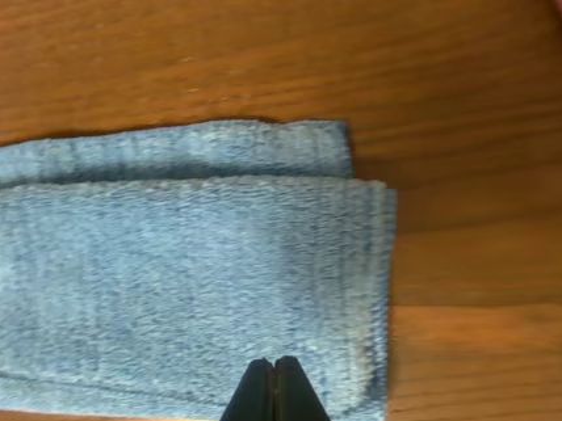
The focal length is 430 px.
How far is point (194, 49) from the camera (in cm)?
17.7
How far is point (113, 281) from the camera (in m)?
0.177
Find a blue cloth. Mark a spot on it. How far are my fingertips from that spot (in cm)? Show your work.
Where the fingertips would meet: pixel (266, 390), depth ≈ 9.5 cm
Blue cloth: pixel (86, 269), depth ≈ 18.0 cm
Forward = object depth - fingertip depth = 18.0 - 9.5 = 8.5 cm
Right of the fingertips ≈ -7.7 cm
Down from the fingertips ≈ -2.0 cm
Distance = √(forward² + right² + down²) = √(8.5² + (-7.7)² + (-2.0)²) = 11.6 cm
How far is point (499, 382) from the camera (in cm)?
15.2
